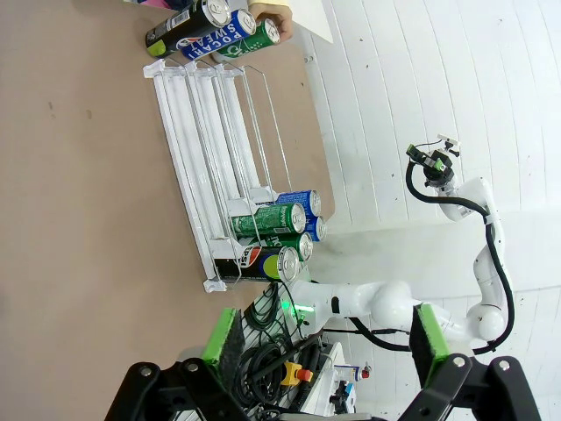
**distance camera the spot at (379, 297)
Round it.**
90 cm.

**Now determine: the spot at (284, 135) or the spot at (458, 267), which is farther from the camera?**
The spot at (458, 267).

**What's the distance to the spot at (244, 253) from the camera position? Round it.**
50 cm.

**Guess how far the spot at (305, 47) is from the lens. Round it.**
183 cm.

**Kindly provide the distance between the spot at (244, 253) and the spot at (379, 297). Round it.**
57 cm.

**So how far away from us is the spot at (529, 171) in this picture? Round it.**
145 cm.

